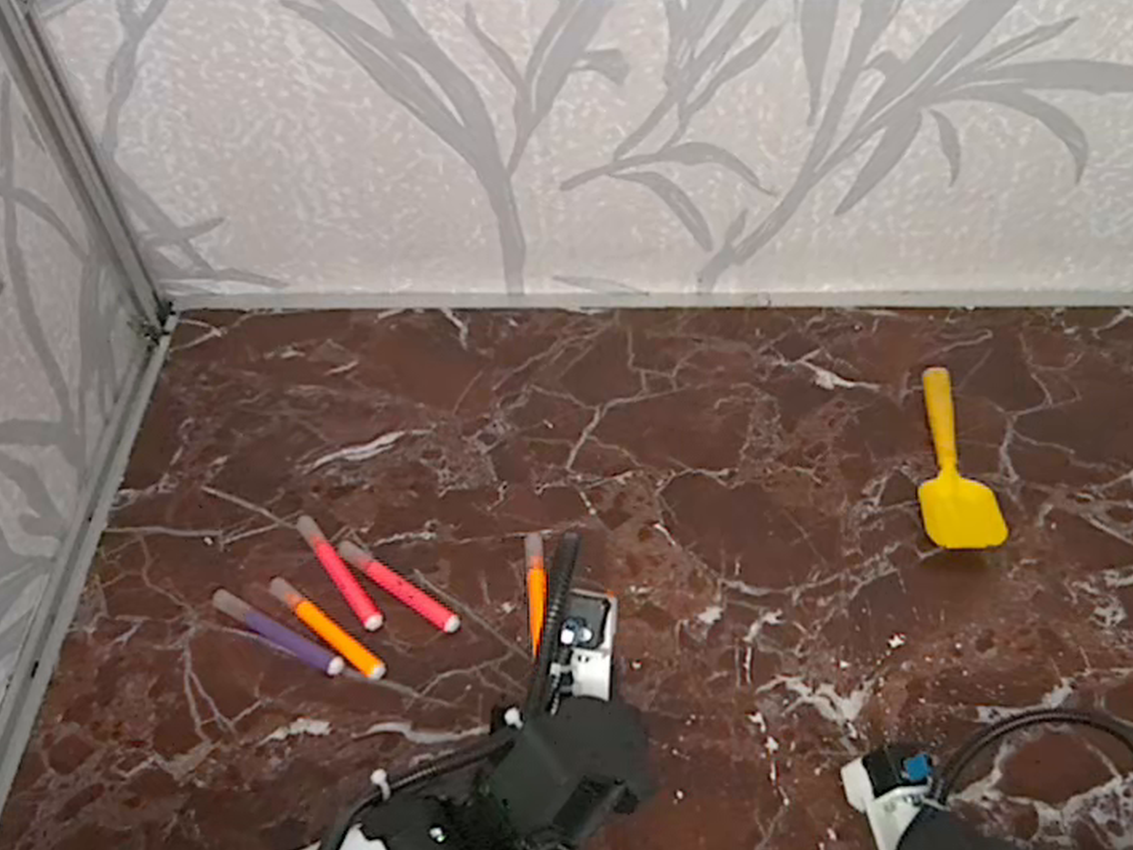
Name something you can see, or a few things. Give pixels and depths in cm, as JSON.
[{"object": "purple highlighter", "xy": [230, 606], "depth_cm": 100.1}, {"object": "orange highlighter lone", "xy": [369, 663], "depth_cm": 96.5}, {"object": "yellow plastic scoop", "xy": [959, 512], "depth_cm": 106.0}]
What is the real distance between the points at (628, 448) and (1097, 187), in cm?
54.2
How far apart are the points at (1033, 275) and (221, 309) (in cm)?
87.1
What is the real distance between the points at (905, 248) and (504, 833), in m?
0.804
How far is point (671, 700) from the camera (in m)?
0.954
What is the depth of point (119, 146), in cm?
112.0
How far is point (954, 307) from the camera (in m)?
1.242
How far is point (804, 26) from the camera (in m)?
1.045
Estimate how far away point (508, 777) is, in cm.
63.1
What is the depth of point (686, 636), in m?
0.989
